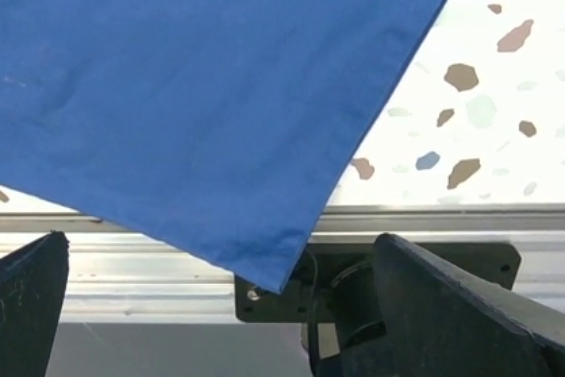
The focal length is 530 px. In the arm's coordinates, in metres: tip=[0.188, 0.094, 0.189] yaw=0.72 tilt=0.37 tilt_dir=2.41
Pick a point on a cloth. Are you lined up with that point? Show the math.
Cloth: pixel (154, 41)
Where the gripper would land: (237, 59)
Offset right in the image ≈ -0.047 m
Offset up in the image ≈ 0.011 m
Image right, in the arm's axes = (cos(yaw), sin(yaw)) = (cos(0.72), sin(0.72)) = (0.752, 0.659)
Image up, in the arm's axes = (-sin(yaw), cos(yaw)) = (-0.659, 0.752)
Move = offset right * image right + offset up * image up = -0.047 * (0.752, 0.659) + 0.011 * (-0.659, 0.752) = (-0.043, -0.023) m
New position = tip + move = (0.188, 0.094) + (-0.043, -0.023) = (0.145, 0.071) m
Length of the move = sqrt((-0.043)^2 + (-0.023)^2) = 0.049 m
Lined up (within 0.02 m)? 0.049 >= 0.02, so no
